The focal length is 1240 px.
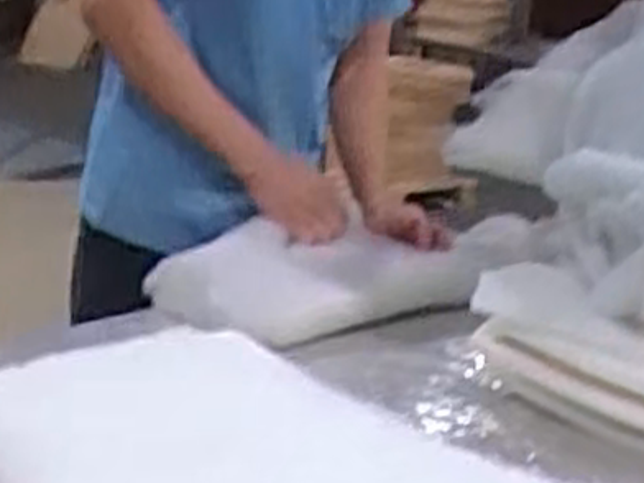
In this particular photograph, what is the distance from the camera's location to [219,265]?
1.455 metres

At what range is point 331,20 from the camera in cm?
162.6

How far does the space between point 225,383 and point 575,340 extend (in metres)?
0.600

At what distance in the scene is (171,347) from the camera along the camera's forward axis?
0.738 metres

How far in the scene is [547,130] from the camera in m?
1.413

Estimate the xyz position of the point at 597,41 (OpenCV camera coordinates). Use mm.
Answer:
(311, -226, 1389)

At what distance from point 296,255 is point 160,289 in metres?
0.167

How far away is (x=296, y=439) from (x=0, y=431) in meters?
0.158

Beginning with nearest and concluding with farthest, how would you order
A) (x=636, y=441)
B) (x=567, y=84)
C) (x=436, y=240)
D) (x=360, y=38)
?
1. (x=636, y=441)
2. (x=567, y=84)
3. (x=436, y=240)
4. (x=360, y=38)

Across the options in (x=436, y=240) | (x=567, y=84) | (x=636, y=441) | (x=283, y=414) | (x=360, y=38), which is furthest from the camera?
(x=360, y=38)

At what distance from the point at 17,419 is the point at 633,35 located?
0.889 m

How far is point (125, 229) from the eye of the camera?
5.347 ft

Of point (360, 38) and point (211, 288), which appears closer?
point (211, 288)

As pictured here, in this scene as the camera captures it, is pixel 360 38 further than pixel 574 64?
Yes

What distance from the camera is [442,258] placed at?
152.2 centimetres

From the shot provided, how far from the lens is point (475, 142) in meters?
1.428

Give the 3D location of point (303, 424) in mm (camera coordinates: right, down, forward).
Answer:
(-10, 100, 678)

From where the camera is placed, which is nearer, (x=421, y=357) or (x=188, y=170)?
(x=421, y=357)

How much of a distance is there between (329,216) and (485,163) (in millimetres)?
316

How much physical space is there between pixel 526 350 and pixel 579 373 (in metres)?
0.065

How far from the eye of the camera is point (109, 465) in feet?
2.197

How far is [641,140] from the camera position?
1270 mm

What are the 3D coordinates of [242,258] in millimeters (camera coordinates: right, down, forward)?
(-92, 20, 1459)
